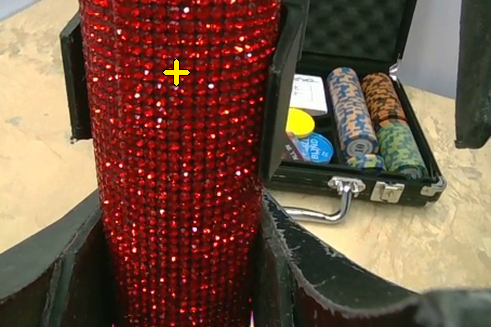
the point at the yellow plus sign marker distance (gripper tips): 6.9 cm
